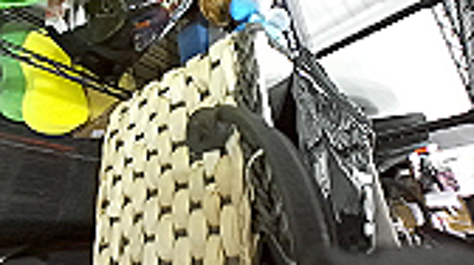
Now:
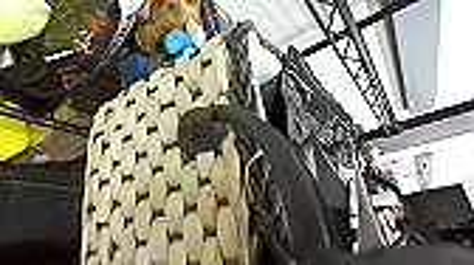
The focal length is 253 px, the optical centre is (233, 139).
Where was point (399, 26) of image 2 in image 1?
out of view
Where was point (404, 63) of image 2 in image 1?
out of view
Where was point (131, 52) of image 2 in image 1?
[190, 23]
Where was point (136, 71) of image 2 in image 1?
[196, 44]
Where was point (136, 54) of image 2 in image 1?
[196, 26]
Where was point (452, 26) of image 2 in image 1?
out of view
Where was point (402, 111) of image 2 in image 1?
out of view
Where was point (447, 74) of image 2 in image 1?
out of view
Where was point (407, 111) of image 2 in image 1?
out of view
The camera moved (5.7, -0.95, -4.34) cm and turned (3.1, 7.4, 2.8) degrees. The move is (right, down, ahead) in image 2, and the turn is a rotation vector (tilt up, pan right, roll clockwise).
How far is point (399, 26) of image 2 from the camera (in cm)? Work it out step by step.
Match in image 1: out of view, so can't triangulate
Depth ≈ 73.4 cm
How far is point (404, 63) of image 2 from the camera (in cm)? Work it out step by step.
Match in image 1: out of view, so can't triangulate
Depth ≈ 89.7 cm
